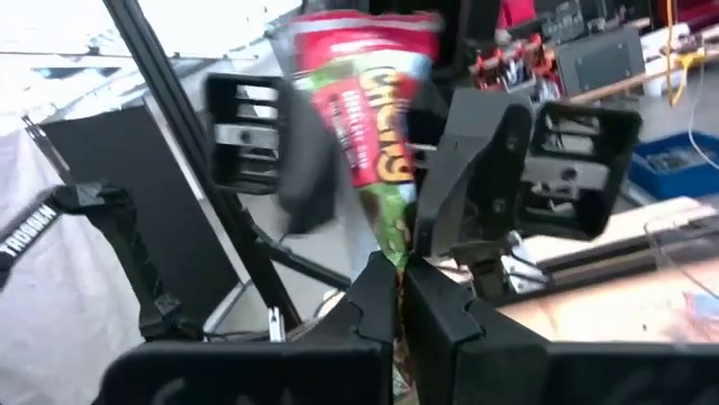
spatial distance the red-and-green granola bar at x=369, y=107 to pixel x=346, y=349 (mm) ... 88
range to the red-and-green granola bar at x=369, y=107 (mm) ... 110
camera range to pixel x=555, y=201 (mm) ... 163
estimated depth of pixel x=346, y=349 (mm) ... 34
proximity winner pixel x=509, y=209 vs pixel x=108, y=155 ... pixel x=509, y=209
